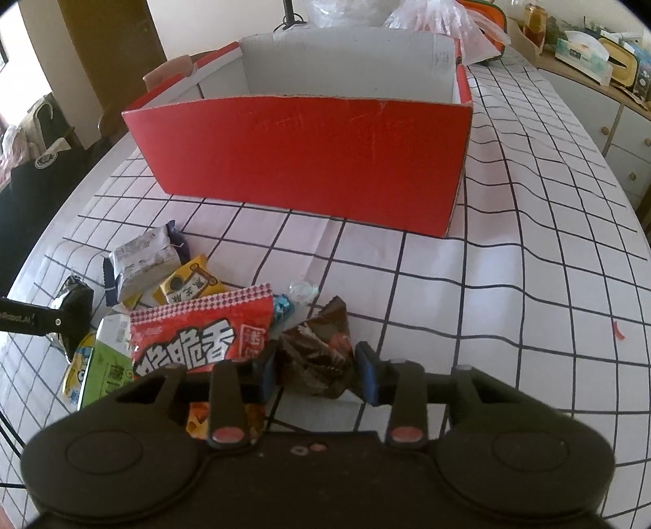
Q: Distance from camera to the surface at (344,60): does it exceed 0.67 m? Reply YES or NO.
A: NO.
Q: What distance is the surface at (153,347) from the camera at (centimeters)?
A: 14.3 cm.
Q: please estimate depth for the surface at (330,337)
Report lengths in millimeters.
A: 131 mm.
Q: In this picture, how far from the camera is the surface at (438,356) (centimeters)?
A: 16.2 cm.
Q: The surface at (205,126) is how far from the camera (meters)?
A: 0.182 m.
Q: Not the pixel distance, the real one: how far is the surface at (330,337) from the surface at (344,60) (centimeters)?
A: 32.2 cm.
